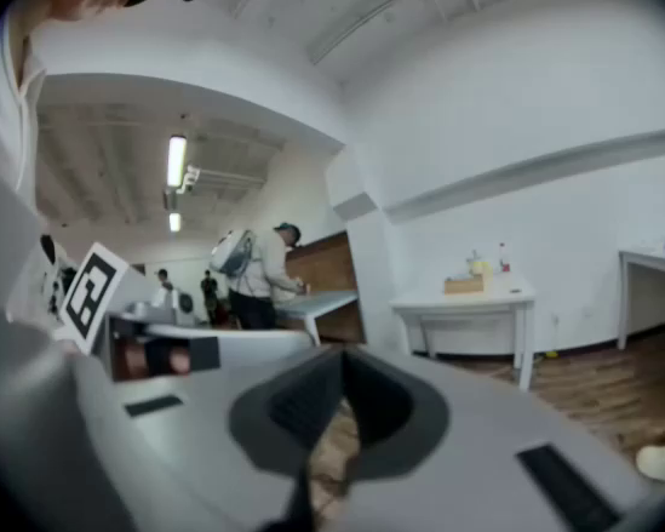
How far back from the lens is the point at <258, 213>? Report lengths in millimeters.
3312 mm from the camera.
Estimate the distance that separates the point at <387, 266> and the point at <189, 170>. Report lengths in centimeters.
Approximately 299.1 cm.
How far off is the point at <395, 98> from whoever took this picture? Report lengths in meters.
That's 1.212 m.
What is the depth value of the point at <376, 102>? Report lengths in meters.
About 1.348 m.
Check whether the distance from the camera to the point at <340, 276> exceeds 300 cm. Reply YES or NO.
NO
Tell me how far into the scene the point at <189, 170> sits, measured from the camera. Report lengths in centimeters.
It's 211.3 cm away.
